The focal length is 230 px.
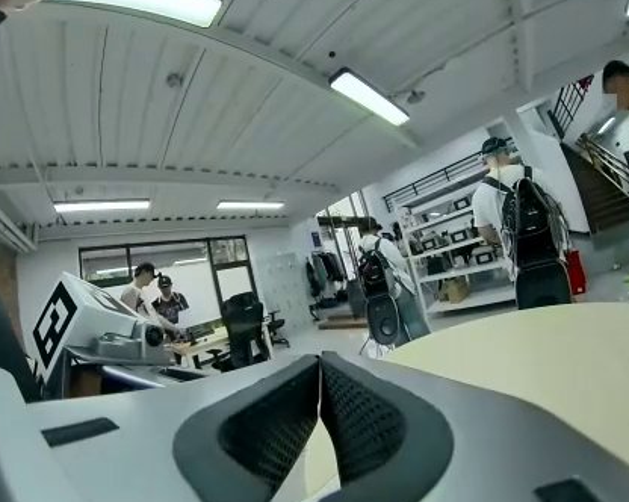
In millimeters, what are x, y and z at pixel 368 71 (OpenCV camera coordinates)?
(558, -1888, 1999)

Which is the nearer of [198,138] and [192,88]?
[192,88]

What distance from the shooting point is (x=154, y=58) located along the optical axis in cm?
125.2

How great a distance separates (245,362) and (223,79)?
2.806m

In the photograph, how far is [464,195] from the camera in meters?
2.951

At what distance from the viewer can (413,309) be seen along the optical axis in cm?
211.5

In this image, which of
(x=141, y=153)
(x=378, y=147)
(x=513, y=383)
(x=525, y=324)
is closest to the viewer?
(x=513, y=383)

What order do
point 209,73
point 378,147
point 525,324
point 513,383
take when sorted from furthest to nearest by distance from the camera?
point 378,147
point 209,73
point 525,324
point 513,383

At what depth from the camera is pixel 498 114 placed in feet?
8.689

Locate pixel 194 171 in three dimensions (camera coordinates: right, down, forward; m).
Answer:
(-1.754, -1.148, 3.020)

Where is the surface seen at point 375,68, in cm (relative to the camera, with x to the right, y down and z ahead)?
(63.8, -192.1, 197.6)

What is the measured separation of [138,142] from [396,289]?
10.560ft

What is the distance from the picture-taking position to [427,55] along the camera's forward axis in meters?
1.823

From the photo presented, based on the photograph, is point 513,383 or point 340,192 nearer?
point 513,383

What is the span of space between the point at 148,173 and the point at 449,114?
15.020ft

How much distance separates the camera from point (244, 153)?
299.7 centimetres

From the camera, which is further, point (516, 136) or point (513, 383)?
point (516, 136)

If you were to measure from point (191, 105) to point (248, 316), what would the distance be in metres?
2.299

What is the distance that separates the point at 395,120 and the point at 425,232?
203.9cm

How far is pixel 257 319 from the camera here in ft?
8.360

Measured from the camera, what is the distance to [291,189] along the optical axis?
4.308m

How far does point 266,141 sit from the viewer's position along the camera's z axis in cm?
286.7

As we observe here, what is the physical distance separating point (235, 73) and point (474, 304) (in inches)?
156.13
